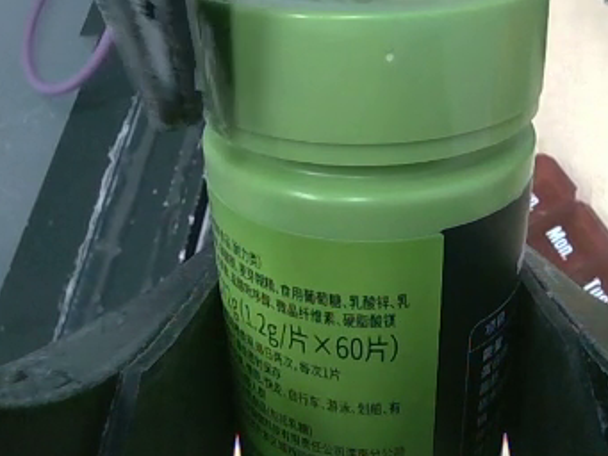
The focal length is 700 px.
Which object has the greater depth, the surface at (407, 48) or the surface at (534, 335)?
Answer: surface at (534, 335)
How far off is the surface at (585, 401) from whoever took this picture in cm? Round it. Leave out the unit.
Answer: 8
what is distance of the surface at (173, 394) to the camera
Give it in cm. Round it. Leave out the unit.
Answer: 9
